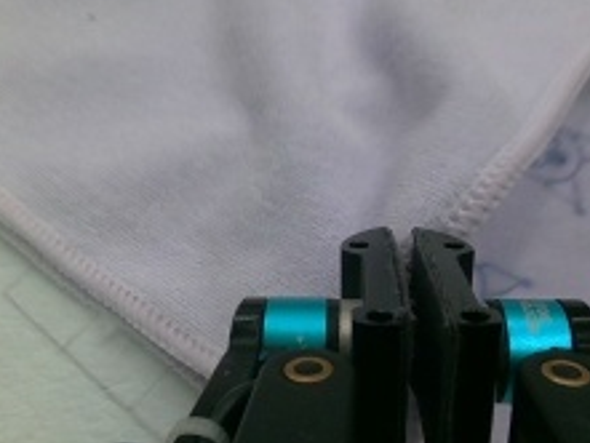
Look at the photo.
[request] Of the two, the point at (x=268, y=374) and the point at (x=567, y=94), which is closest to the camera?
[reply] The point at (x=268, y=374)
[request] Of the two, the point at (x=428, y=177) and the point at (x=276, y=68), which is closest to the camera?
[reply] The point at (x=428, y=177)
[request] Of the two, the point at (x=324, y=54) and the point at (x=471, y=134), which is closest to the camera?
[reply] The point at (x=471, y=134)
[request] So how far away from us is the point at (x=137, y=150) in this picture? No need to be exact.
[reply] 0.17 metres
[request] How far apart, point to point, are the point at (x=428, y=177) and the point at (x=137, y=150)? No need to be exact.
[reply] 0.08 metres
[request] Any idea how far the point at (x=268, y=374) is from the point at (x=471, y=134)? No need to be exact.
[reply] 0.10 metres
